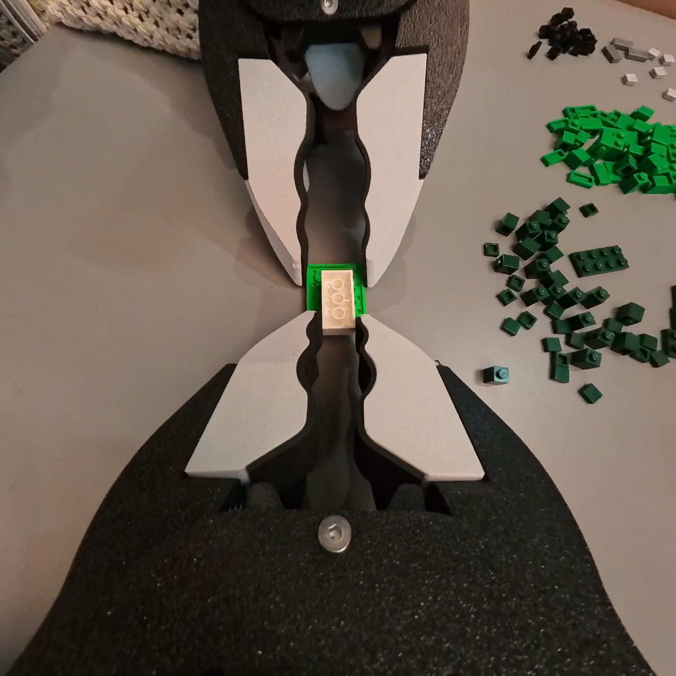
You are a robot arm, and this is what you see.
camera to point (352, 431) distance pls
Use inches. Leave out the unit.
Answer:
5.6
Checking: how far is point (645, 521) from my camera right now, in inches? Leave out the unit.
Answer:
5.4
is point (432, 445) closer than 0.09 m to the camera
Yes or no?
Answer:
Yes
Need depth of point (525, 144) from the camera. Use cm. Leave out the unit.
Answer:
20.1
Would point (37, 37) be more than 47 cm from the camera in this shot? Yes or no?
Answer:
No
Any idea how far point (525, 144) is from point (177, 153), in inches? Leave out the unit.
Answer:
9.4
